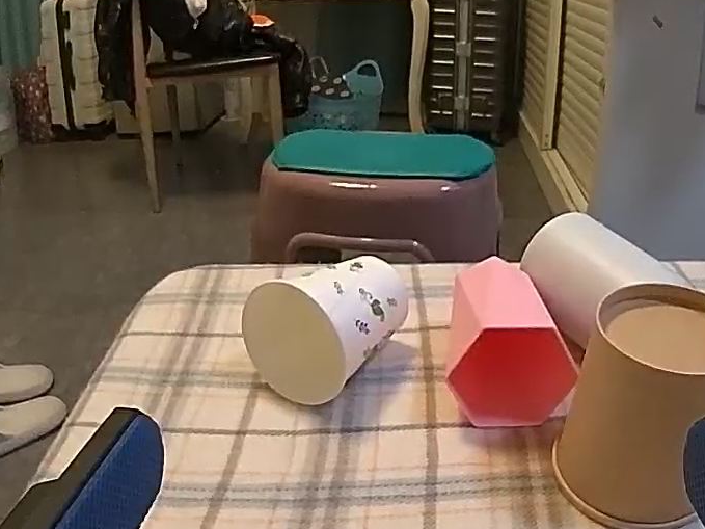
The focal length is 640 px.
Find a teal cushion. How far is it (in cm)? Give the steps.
Position in the image: (321, 149)
Opposite edges: (274, 150), (494, 159)
Size in the image = sqrt((494 - 274)**2 + (159 - 150)**2) = 220 px
Actual size ~ 30.7 cm
Distance from the camera = focal length * actual size / size in the image = 640 * 30.7 / 220 = 89.3 cm
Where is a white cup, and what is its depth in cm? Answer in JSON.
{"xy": [316, 327], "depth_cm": 31.9}
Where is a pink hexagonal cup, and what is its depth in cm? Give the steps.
Position in the image: (511, 369)
Opposite edges: (446, 376), (552, 320)
Size in the image = sqrt((552 - 446)**2 + (376 - 320)**2) = 120 px
Actual size ~ 5.9 cm
Distance from the camera = focal length * actual size / size in the image = 640 * 5.9 / 120 = 31.5 cm
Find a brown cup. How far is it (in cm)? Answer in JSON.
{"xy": [667, 360], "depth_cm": 24.8}
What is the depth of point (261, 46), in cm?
180.7
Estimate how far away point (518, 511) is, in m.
0.27
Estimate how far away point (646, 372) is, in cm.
23.4
